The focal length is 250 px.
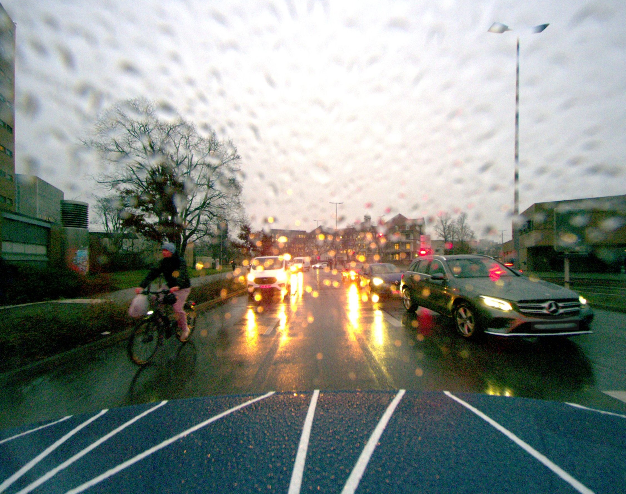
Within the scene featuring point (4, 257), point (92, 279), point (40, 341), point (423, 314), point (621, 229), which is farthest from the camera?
point (621, 229)

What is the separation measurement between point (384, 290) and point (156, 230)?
27.8 ft

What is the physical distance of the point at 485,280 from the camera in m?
6.11

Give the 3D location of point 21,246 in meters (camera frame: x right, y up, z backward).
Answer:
(-21.66, -0.01, -19.25)

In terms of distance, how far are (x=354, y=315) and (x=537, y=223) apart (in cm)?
3042

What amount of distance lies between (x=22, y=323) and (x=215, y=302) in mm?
5900

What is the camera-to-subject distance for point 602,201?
24.8 meters

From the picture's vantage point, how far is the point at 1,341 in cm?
385

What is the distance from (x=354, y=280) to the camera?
58.4ft

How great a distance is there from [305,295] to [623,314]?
10.6 m

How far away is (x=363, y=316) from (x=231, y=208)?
26253 millimetres

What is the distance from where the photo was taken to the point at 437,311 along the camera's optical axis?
5.52 meters

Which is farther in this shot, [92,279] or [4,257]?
[4,257]

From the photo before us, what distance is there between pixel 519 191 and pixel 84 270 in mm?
20493

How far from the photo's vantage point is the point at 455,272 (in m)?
7.22

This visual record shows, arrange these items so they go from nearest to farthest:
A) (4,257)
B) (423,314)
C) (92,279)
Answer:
1. (423,314)
2. (92,279)
3. (4,257)

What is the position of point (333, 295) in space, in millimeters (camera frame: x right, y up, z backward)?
(1038, -2433, -12441)

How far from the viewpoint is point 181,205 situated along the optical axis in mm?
8745

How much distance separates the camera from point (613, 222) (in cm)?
2432

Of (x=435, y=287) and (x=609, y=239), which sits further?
(x=609, y=239)

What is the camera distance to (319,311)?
8.59 m

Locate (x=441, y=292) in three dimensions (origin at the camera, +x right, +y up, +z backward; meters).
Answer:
(2.80, -0.99, -5.42)
